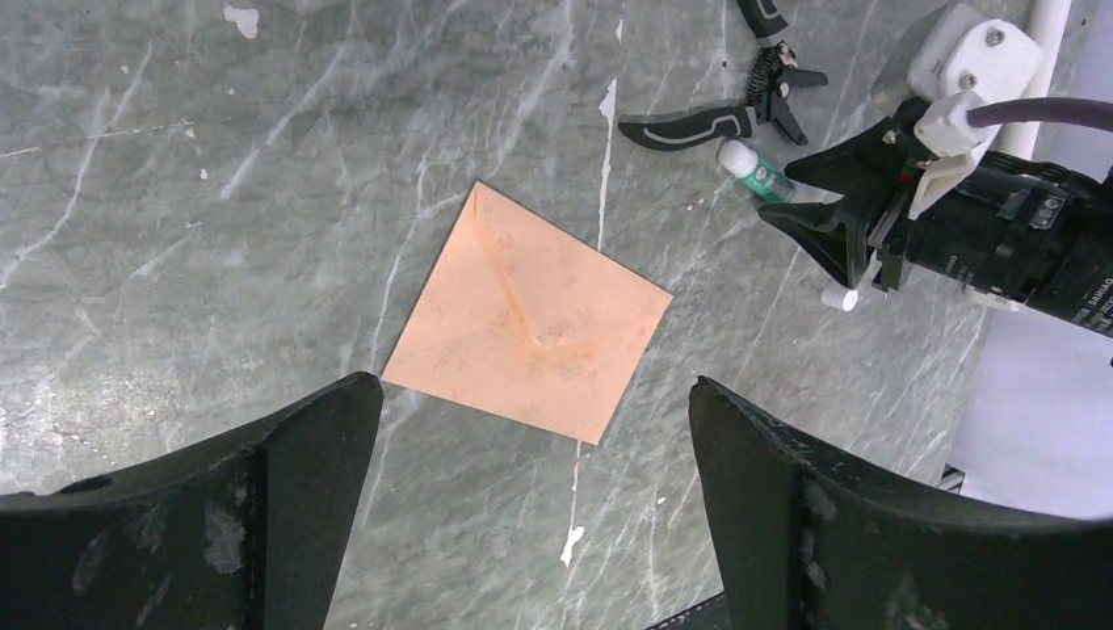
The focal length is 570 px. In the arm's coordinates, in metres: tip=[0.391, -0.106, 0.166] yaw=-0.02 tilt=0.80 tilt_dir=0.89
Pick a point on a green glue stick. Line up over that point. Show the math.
Green glue stick: pixel (739, 158)
Where the gripper would land: (374, 276)
Offset right in the picture ≈ 0.230 m
Offset up in the picture ≈ 0.057 m
Picture right, in the arm's axes = (cos(yaw), sin(yaw)) = (cos(-0.02), sin(-0.02)) = (1.000, -0.020)
Picture up, in the arm's axes = (-sin(yaw), cos(yaw)) = (0.020, 1.000)
Move = offset right × picture right + offset up × picture up = 0.230 × (1.000, -0.020) + 0.057 × (0.020, 1.000) = (0.231, 0.052) m
Target = tip + move = (0.391, -0.106) + (0.231, 0.052) = (0.622, -0.054) m
Length of the move = √(0.231² + 0.052²) = 0.237 m
Lined up before the move (within 0.02 m)? 0.237 ≥ 0.02, so no
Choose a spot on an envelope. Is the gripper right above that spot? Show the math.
Envelope: pixel (526, 334)
Where the gripper would land: (374, 276)
Offset right in the picture ≈ 0.083 m
Offset up in the picture ≈ -0.042 m
Picture right, in the arm's axes = (cos(yaw), sin(yaw)) = (cos(-0.02), sin(-0.02)) = (1.000, -0.020)
Picture up, in the arm's axes = (-sin(yaw), cos(yaw)) = (0.020, 1.000)
Move = offset right × picture right + offset up × picture up = 0.083 × (1.000, -0.020) + (-0.042) × (0.020, 1.000) = (0.082, -0.044) m
Target = tip + move = (0.391, -0.106) + (0.082, -0.044) = (0.473, -0.150) m
Length of the move = √(0.082² + (-0.044)²) = 0.093 m
Lined up (within 0.02 m)? 0.093 ≥ 0.02, so no
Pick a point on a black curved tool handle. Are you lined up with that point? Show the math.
Black curved tool handle: pixel (659, 131)
Where the gripper would land: (374, 276)
Offset right in the picture ≈ 0.163 m
Offset up in the picture ≈ 0.071 m
Picture right, in the arm's axes = (cos(yaw), sin(yaw)) = (cos(-0.02), sin(-0.02)) = (1.000, -0.020)
Picture up, in the arm's axes = (-sin(yaw), cos(yaw)) = (0.020, 1.000)
Move = offset right × picture right + offset up × picture up = 0.163 × (1.000, -0.020) + 0.071 × (0.020, 1.000) = (0.164, 0.068) m
Target = tip + move = (0.391, -0.106) + (0.164, 0.068) = (0.555, -0.038) m
Length of the move = √(0.164² + 0.068²) = 0.178 m
Lined up (within 0.02 m)? 0.178 ≥ 0.02, so no
